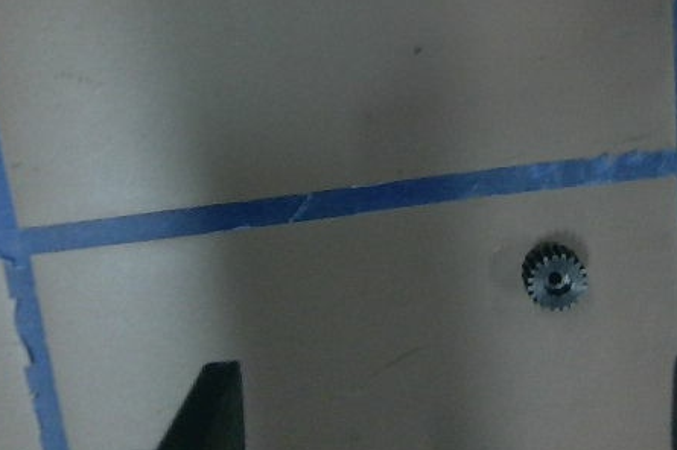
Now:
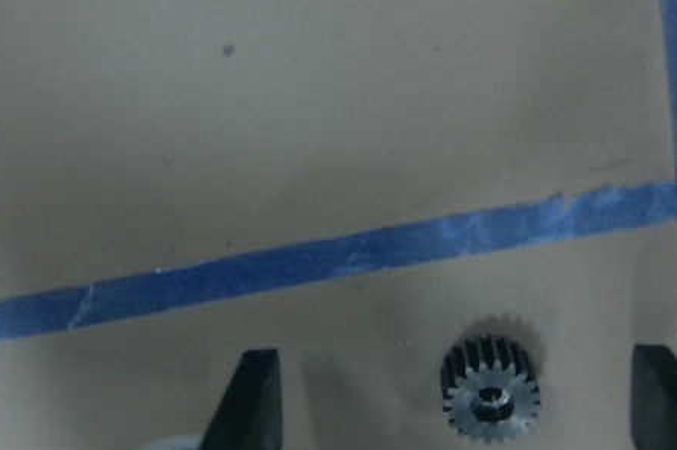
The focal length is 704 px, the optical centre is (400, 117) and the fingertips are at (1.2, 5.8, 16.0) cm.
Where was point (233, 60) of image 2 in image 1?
[419, 56]
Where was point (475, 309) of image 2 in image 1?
[548, 225]
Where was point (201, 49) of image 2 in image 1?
[399, 49]
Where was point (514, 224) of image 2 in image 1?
[577, 171]
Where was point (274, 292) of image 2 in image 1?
[424, 206]
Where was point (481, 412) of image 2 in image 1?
[549, 289]
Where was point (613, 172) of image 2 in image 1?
[639, 142]
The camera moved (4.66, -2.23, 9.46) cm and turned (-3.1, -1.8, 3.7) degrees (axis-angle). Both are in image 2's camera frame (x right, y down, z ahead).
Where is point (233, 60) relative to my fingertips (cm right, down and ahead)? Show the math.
In image 1: (419, 56)
Lens distortion: small
With the camera's turn undone = (419, 56) rotated by (3.1, 1.8, -3.7) degrees = (436, 15)
Parallax in x = 436 - 233 = 203 px
Pixels from centre = 436 - 400 = 36 px
Depth = (focal length * move right - pixels from centre * move ahead) / parallax = (704 * 4.66 - 36 * 9.46) / 203 = (3280.64 - 340.56) / 203 = 2940.08 / 203 = 14.5 cm
Right of the camera = (x - centre x) * depth / focal length = (233 - 400) * 14.5 / 704 = -3.4 cm
Down from the camera = (y - centre y) * depth / focal length = (60 - 117) * 14.5 / 704 = -1.2 cm
Offset = (right, down, depth) - fingertips = (-3.4, -1.2, 14.5) - (1.2, 5.8, 16.0) = (-4.6, -7.0, -1.5) cm
If I closed now, would that point be between the fingertips? no
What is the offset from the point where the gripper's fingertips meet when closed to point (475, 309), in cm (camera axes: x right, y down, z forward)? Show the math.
In image 1: (548, 225)
Lens distortion: small
With the camera's turn undone = (548, 225) rotated by (3.1, 1.8, -3.7) degrees = (576, 176)
Parallax in y = 176 - 309 = -133 px
Pixels from centre = 176 - 117 = 59 px
Depth = (focal length * move down - pixels from centre * move ahead) / parallax = (704 * (-2.23) - 59 * 9.46) / (-133) = (-1569.92 - 558.14) / (-133) = -2128.06 / (-133) = 16.0 cm
Right of the camera = (x - centre x) * depth / focal length = (475 - 400) * 16.0 / 704 = 1.7 cm
Down from the camera = (y - centre y) * depth / focal length = (309 - 117) * 16.0 / 704 = 4.4 cm
Offset = (right, down, depth) - fingertips = (1.7, 4.4, 16.0) - (1.2, 5.8, 16.0) = (0.5, -1.4, 0.0) cm
If I closed now, would that point be between the fingertips? maybe
